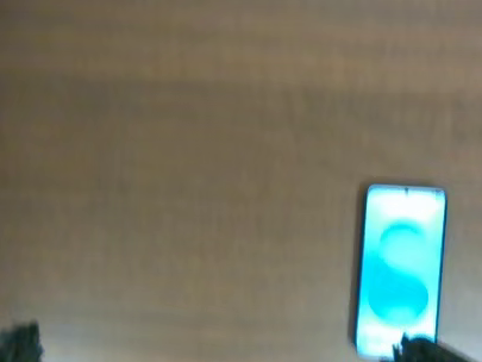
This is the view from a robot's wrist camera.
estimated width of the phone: 7 cm
